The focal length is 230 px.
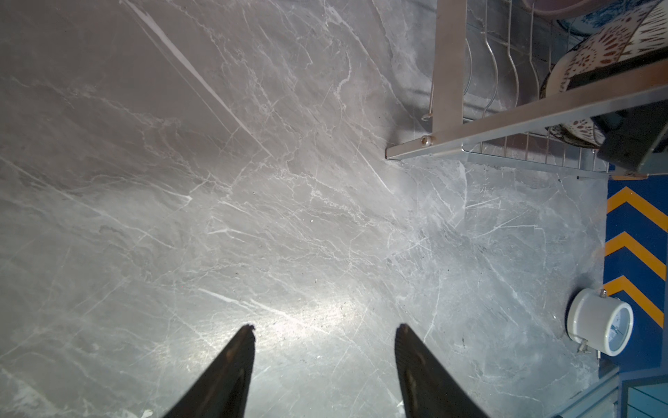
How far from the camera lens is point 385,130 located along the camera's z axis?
0.786ft

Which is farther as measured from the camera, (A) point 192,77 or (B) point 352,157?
(B) point 352,157

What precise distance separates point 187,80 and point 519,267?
0.45 meters

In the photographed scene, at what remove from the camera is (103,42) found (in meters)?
0.15

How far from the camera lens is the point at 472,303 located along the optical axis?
11.87 inches

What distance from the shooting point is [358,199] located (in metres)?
0.23

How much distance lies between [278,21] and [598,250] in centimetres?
62.0

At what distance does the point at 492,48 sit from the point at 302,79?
0.26 meters

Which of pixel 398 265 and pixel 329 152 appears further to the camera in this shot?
pixel 398 265

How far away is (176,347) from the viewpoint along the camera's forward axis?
0.584 feet

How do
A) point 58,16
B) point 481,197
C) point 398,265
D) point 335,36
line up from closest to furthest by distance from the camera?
1. point 58,16
2. point 335,36
3. point 398,265
4. point 481,197

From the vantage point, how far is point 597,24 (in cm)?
26.8

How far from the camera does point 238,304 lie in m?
0.19

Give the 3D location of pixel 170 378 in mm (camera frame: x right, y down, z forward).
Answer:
(-118, 123, 177)

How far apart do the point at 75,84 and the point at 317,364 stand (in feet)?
0.90

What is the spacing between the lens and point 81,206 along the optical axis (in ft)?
0.50

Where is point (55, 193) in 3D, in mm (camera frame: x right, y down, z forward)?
(-173, -7, 149)
